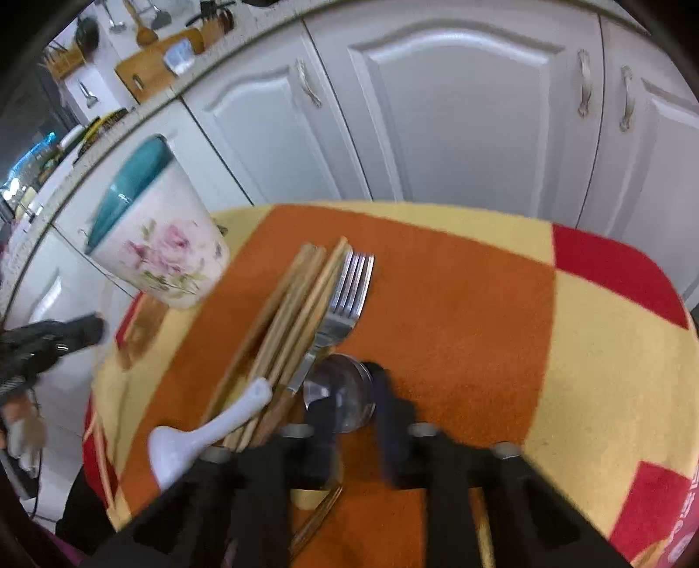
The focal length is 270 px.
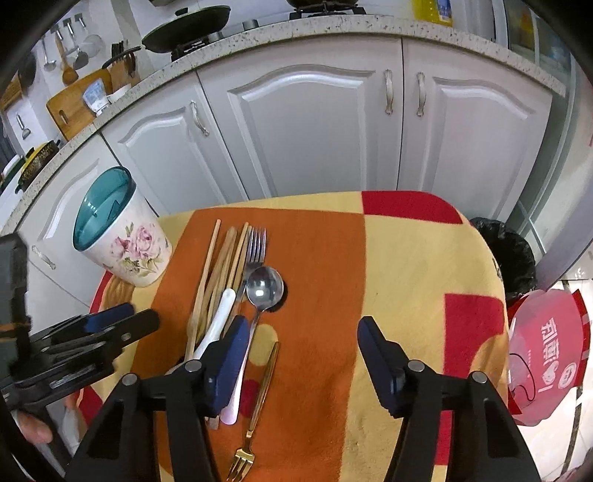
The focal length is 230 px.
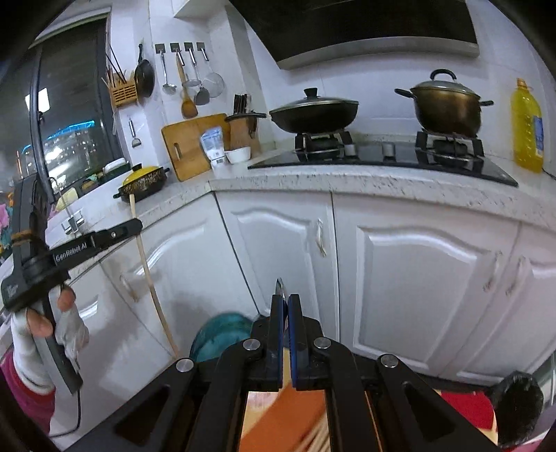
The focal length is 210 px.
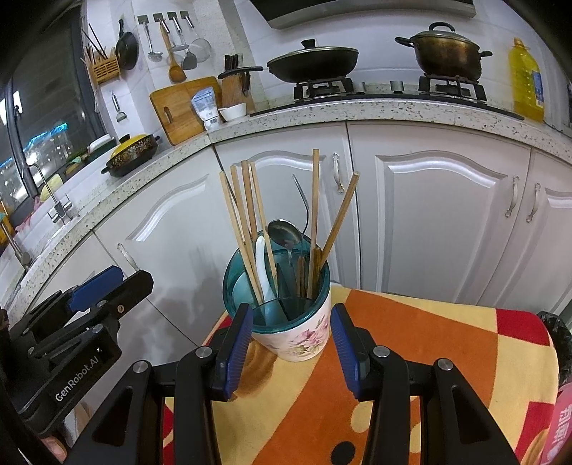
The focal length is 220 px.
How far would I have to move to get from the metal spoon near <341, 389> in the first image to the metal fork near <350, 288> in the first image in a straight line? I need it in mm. 72
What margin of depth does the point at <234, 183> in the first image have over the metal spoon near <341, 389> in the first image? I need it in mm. 610
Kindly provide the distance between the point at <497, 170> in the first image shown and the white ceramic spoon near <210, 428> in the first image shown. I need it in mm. 514
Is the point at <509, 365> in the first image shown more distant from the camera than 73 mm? Yep
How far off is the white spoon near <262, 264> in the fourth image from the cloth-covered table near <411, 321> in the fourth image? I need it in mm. 227
